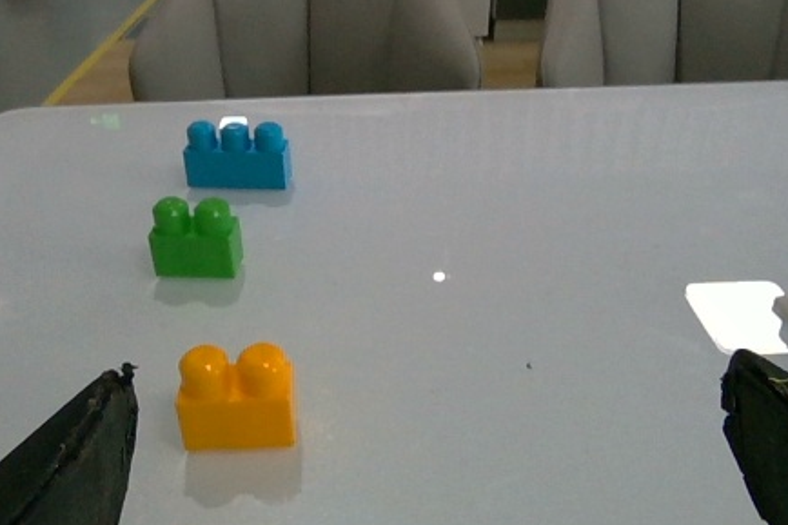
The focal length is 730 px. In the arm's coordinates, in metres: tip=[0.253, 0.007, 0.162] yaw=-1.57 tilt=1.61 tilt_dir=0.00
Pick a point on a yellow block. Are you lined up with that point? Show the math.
Yellow block: at (238, 396)
Where the gripper would land, going straight down: below the picture
Gap right in the picture ≈ -0.061 m
Gap up in the picture ≈ 0.223 m
Picture right, in the arm's axes = (cos(yaw), sin(yaw)) = (cos(-1.57), sin(-1.57)) = (0.001, -1.000)
Picture up, in the arm's axes = (-sin(yaw), cos(yaw)) = (1.000, 0.001)
Move = gap right * picture right + gap up * picture up = -0.061 * (0.001, -1.000) + 0.223 * (1.000, 0.001) = (0.223, 0.061) m
Target = tip + move = (0.253, 0.007) + (0.223, 0.061) = (0.476, 0.068) m
Distance to move = sqrt(0.223^2 + 0.061^2) = 0.231 m
Lined up (within 0.02 m)? 0.231 >= 0.02, so no
